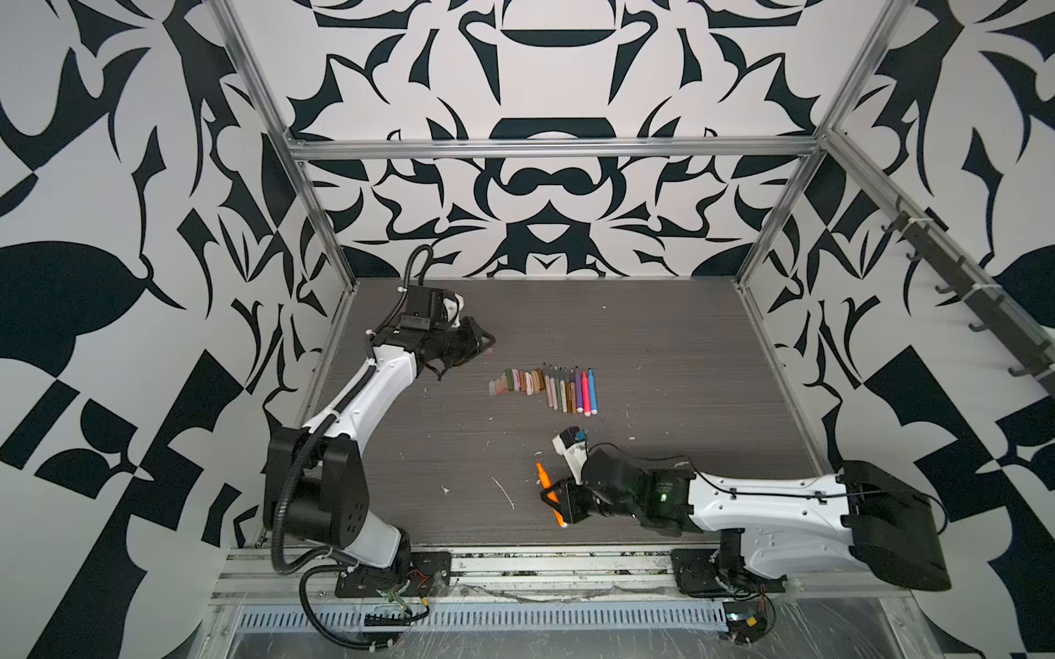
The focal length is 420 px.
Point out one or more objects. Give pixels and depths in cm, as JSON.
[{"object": "white slotted cable duct", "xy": [323, 617], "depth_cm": 71.3}]
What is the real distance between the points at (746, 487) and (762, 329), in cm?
78.4
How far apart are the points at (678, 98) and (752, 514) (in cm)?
80.8
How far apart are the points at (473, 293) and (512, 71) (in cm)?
60.0
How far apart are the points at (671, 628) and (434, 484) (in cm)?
49.8
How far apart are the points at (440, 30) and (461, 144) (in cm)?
22.0
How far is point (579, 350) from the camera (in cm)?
107.4
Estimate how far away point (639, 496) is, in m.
0.597
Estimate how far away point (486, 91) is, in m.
0.867
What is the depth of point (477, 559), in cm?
78.4
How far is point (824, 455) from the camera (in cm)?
94.3
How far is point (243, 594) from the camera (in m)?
0.732
